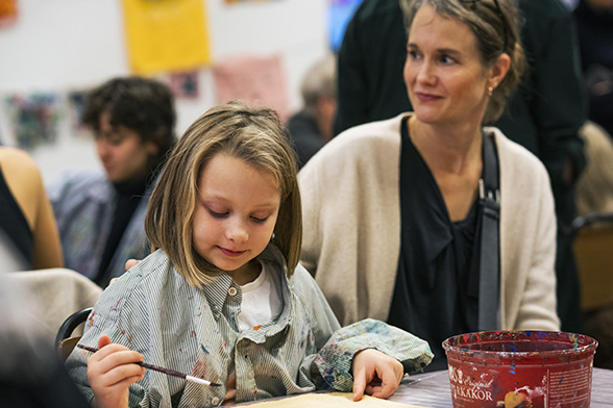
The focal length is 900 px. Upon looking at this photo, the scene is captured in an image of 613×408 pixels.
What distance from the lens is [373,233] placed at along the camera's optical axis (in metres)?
2.25

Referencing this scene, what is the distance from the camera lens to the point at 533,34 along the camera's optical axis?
302 centimetres

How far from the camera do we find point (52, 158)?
14.0 feet

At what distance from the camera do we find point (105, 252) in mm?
3269

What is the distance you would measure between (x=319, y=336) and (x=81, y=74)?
2.91 m

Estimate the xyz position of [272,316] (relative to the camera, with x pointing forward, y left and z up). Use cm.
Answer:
(174, 7, -22)

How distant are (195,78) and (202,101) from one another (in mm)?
128

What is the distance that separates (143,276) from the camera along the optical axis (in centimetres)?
163

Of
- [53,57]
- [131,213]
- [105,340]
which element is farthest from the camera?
[53,57]

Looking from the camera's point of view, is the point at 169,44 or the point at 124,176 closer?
the point at 124,176

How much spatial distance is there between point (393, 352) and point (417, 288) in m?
0.52

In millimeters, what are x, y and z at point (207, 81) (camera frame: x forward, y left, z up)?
(4858, 533, 662)

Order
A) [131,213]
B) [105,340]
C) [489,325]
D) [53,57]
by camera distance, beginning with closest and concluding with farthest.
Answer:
[105,340], [489,325], [131,213], [53,57]

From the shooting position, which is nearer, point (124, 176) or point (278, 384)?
point (278, 384)

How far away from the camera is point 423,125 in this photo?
2.34 metres

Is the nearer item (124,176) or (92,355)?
(92,355)

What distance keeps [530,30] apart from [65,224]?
1.82 m

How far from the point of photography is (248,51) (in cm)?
500

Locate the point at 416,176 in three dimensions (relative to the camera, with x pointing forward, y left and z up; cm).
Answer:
(232, -28, 7)

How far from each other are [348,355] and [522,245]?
2.63 ft

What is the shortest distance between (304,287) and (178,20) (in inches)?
126

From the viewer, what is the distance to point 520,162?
2.40 m

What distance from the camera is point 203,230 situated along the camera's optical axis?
162 cm
